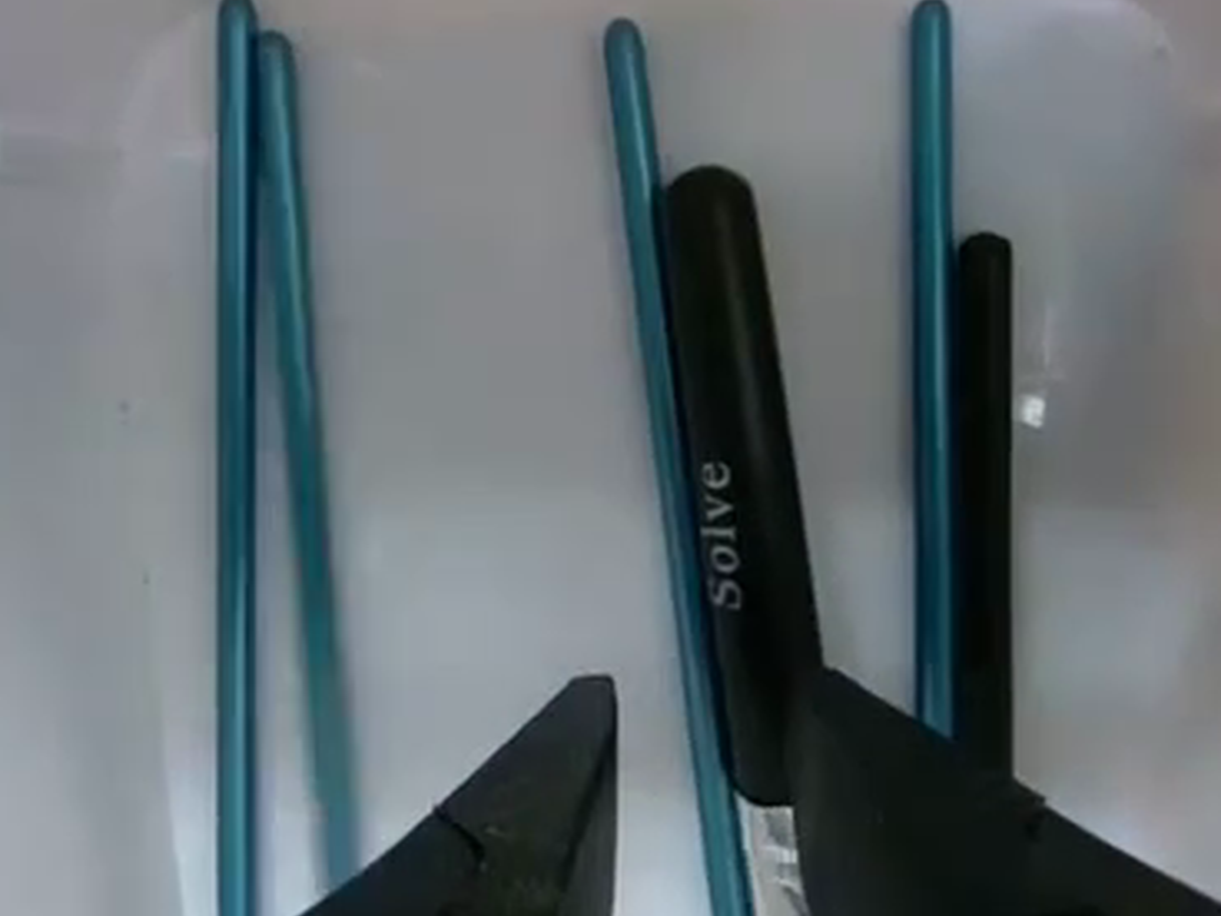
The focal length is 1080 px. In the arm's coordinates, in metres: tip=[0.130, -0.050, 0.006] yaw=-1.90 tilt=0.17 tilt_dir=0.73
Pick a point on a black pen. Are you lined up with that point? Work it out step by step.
Black pen: pixel (731, 489)
Where the gripper would land: (709, 674)
Gap right in the picture ≈ 0.002 m
Gap up in the picture ≈ 0.022 m
Picture right, in the arm's axes = (cos(yaw), sin(yaw)) = (cos(-1.90), sin(-1.90)) = (-0.323, -0.946)
Picture up, in the arm's axes = (-sin(yaw), cos(yaw)) = (0.946, -0.323)
Move = gap right × picture right + gap up × picture up = 0.002 × (-0.323, -0.946) + 0.022 × (0.946, -0.323) = (0.020, -0.009) m
Goal = tip + move = (0.130, -0.050) + (0.020, -0.009) = (0.150, -0.059) m
Length of the move = √(0.020² + (-0.009)²) = 0.022 m
Lined up (within 0.02 m)? 0.022 ≥ 0.02, so no
